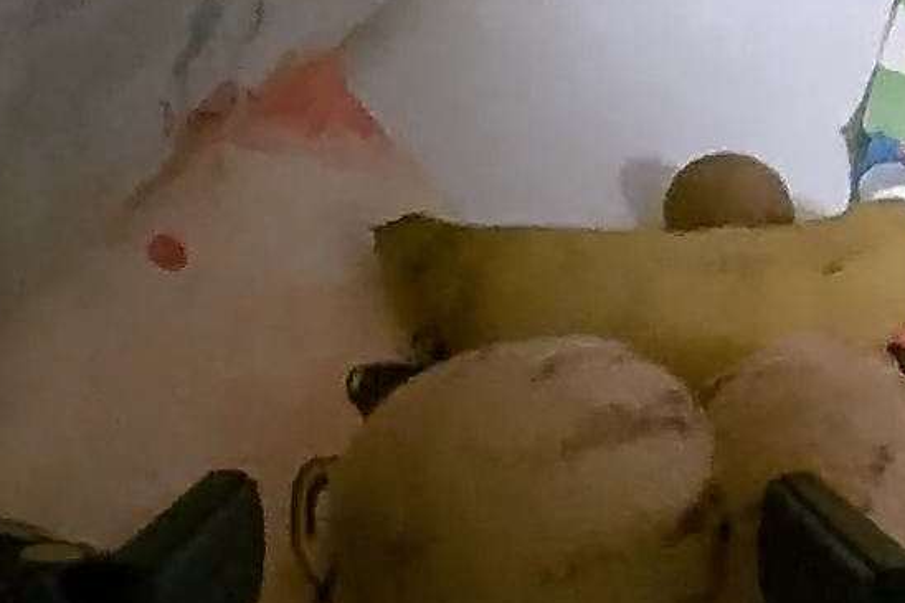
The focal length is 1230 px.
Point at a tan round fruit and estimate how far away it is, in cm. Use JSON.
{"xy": [717, 190], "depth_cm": 25.8}
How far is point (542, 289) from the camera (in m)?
0.206
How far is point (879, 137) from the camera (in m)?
0.337
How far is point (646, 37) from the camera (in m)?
0.338
